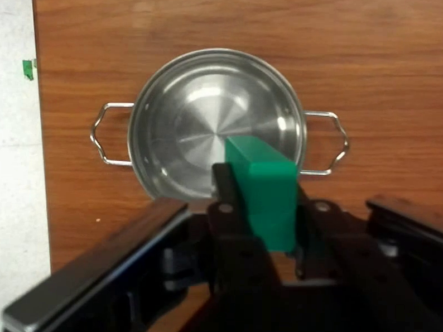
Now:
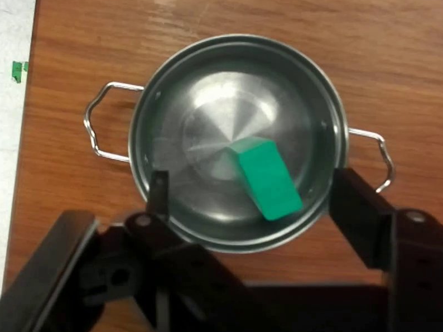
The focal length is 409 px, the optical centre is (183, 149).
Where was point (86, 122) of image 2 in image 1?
[94, 135]
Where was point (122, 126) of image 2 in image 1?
[123, 134]
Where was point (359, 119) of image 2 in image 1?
[321, 98]
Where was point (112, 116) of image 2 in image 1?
[114, 126]
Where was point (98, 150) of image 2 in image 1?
[106, 159]
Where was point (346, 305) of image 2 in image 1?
on the gripper
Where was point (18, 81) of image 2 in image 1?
[30, 78]
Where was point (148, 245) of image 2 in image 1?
on the gripper
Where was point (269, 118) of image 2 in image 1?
[243, 108]
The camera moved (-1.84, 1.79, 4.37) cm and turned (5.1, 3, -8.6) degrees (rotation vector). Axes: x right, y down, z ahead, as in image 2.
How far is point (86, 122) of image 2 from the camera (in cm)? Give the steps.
Match in image 1: (94, 135)
Lens distortion: small
With the camera's turn undone = (94, 135) rotated by (-5.1, -3, 8.6) degrees = (72, 156)
Parallax in y = 156 - 122 = 34 px
Pixels from centre = 156 - 149 = 7 px
Depth = (focal length × move down - pixels from centre × move ahead) / parallax = (409 × 1.79 - 7 × 4.37) / 34 = (732.11 - 30.59) / 34 = 701.52 / 34 = 20.6 cm
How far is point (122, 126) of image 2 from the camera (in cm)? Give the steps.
Match in image 1: (123, 134)
Lens distortion: small
With the camera's turn undone = (123, 134) rotated by (-5.1, -3, 8.6) degrees = (101, 160)
Parallax in y = 160 - 126 = 34 px
Pixels from centre = 160 - 149 = 11 px
Depth = (focal length × move down - pixels from centre × move ahead) / parallax = (409 × 1.79 - 11 × 4.37) / 34 = (732.11 - 48.07) / 34 = 684.04 / 34 = 20.1 cm
